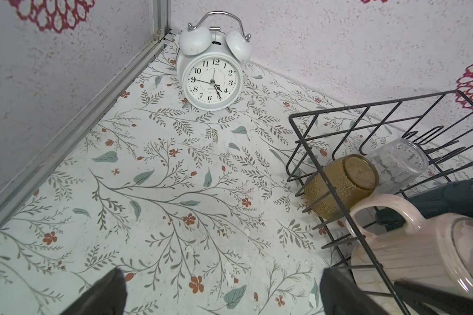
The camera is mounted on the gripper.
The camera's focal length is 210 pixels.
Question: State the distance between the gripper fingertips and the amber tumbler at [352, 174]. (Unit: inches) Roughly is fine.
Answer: The distance separating the amber tumbler at [352, 174] from the fingertips is 9 inches.

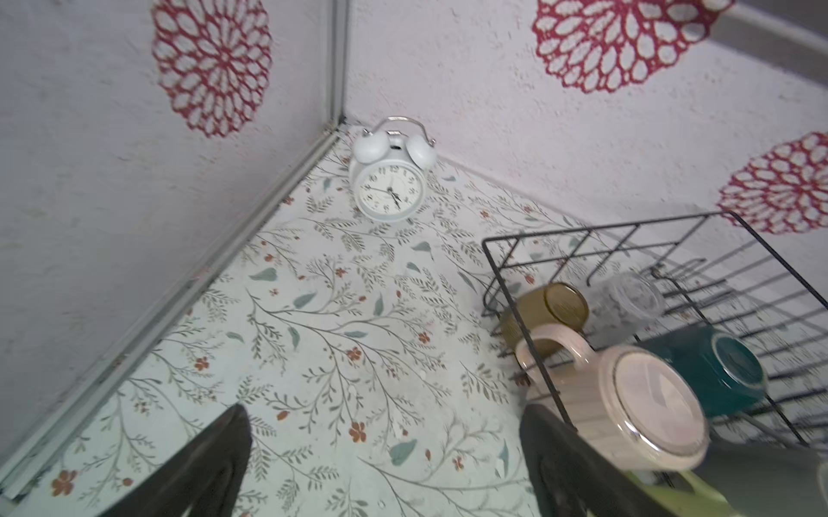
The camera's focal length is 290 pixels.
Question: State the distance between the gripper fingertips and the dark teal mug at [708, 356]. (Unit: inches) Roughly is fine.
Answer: The distance separating the dark teal mug at [708, 356] from the fingertips is 13 inches.

